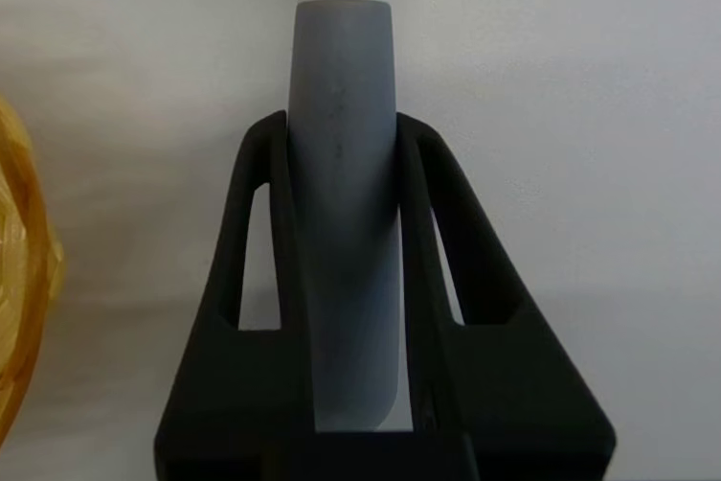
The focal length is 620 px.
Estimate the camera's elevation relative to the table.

14.5 centimetres.

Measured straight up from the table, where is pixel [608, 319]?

0.0 centimetres.

